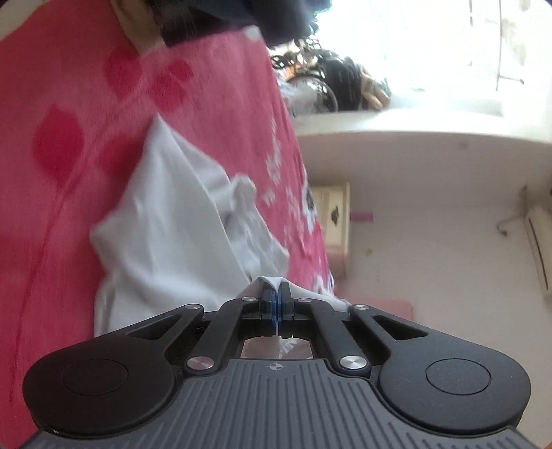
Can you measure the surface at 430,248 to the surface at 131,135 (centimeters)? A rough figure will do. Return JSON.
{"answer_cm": 197}
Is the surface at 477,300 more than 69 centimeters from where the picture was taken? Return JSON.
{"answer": true}
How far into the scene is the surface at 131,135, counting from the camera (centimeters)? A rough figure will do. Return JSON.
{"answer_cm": 18}
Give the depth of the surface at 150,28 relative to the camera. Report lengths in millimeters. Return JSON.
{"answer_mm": 140}
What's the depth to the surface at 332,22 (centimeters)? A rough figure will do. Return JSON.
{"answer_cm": 204}
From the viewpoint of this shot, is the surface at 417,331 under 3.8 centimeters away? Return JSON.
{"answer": false}
